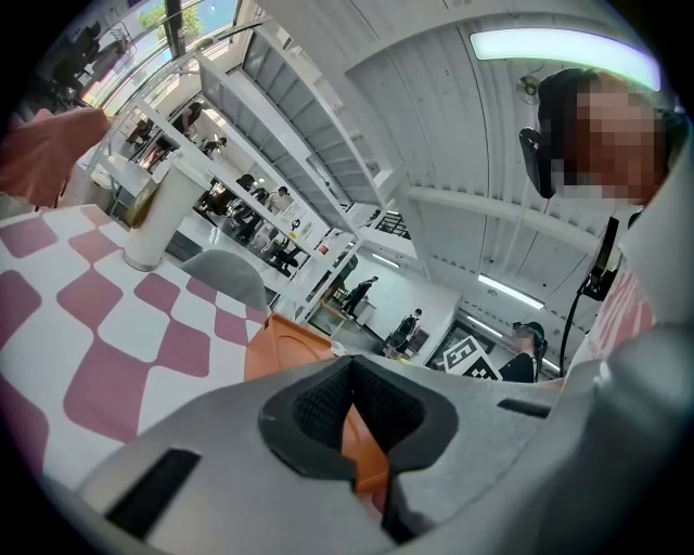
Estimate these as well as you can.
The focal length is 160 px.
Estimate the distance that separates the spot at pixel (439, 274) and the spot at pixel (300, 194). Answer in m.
Roughly 4.319 m in a straight line.
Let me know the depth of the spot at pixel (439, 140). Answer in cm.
Close to 145.9 cm.
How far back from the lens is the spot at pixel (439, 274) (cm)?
Roughly 445.2 cm from the viewpoint.
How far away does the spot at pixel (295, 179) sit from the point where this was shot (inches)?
53.2 in or so.
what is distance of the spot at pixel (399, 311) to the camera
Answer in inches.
Maybe 187.8 in.
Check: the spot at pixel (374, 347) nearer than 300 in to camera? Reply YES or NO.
YES.
